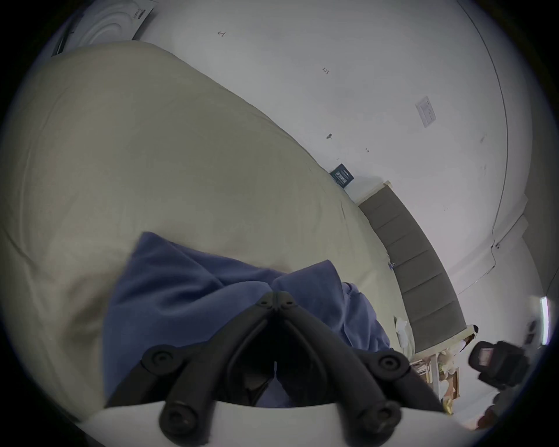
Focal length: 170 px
point (291, 251) distance to camera: 26.7 cm
point (240, 242) distance from viewpoint: 20.0 cm
point (176, 174) distance from viewpoint: 17.8 cm
estimated depth of point (184, 214): 16.1 cm
point (384, 295) depth: 50.5 cm
depth of point (373, 201): 113.6 cm
depth to point (383, 203): 105.0 cm
